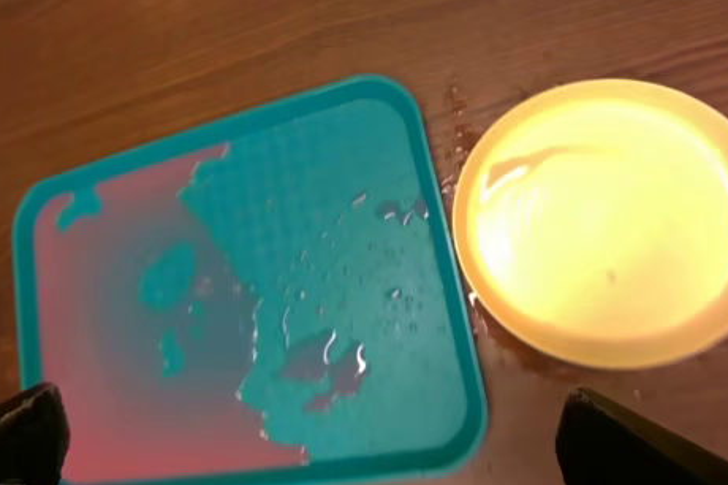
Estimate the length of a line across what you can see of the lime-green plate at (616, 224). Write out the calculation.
Actual span: about 18.4 cm
Opposite edges: (618, 80), (618, 368)
Span in the image = 368 - 80 = 288 px
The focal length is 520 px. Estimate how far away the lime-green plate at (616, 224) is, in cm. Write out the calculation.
Distance from the camera = focal length * actual span / span in the image = 520 * 18.4 / 288 = 33.2 cm
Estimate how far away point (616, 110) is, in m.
0.34
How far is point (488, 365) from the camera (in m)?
0.36
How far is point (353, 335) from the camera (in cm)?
39.5
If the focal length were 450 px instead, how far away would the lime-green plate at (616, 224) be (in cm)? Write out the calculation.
Distance from the camera = focal length * actual span / span in the image = 450 * 18.4 / 288 = 28.8 cm
